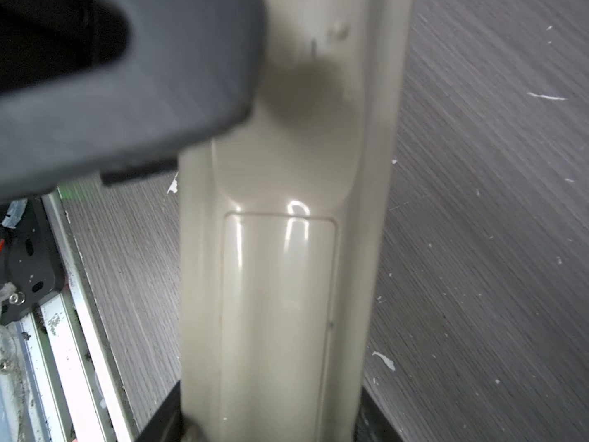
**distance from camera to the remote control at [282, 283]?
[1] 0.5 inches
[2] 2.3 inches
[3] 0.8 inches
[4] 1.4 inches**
2

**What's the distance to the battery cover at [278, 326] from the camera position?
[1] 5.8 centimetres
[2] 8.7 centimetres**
1

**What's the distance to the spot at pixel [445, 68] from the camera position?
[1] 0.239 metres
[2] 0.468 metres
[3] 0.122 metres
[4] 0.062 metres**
1

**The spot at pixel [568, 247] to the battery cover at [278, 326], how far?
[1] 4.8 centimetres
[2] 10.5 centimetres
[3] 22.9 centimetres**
3

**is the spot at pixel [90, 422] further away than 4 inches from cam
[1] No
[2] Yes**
2

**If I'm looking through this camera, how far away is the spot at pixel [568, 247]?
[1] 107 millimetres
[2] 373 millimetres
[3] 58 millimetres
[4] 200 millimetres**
4

